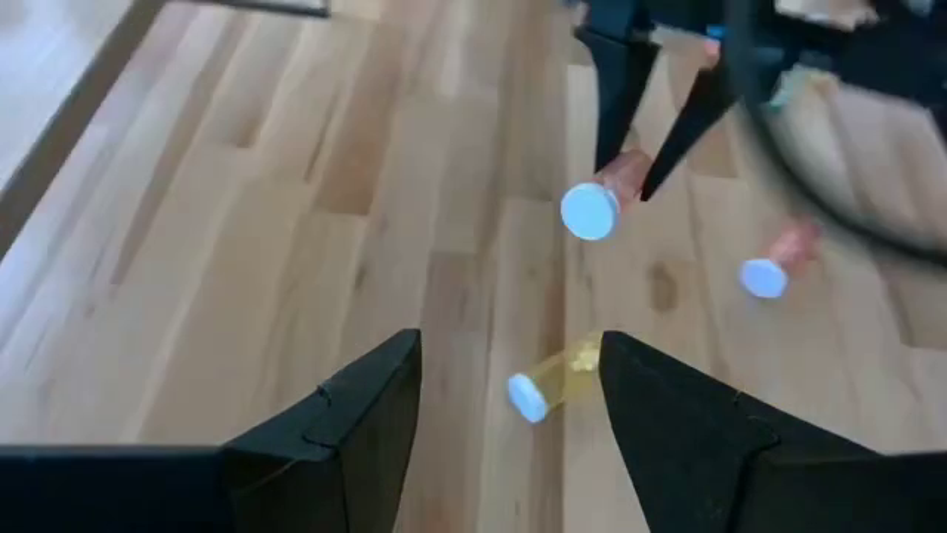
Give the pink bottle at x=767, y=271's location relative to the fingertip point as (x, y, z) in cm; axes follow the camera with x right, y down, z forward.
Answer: (17.1, -1.8, 18.7)
